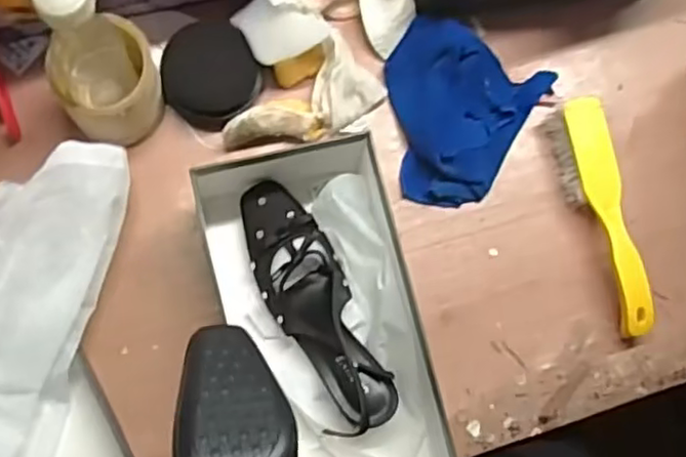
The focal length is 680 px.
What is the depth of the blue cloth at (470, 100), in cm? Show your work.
Opposite edges: (493, 53), (401, 194)
Real size across the line of sight ≈ 16.0 cm
Size in pixels = √((493 - 401)² + (194 - 53)²) = 168 px
Depth = focal length · real size / size in pixels = 680 · 16.0 / 168 = 64.8 cm
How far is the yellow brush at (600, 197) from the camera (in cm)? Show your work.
Opposite edges: (566, 100), (644, 337)
Real size across the line of sight ≈ 23.5 cm
Size in pixels = √((644 - 566)² + (337 - 100)²) = 250 px
Depth = focal length · real size / size in pixels = 680 · 23.5 / 250 = 63.9 cm
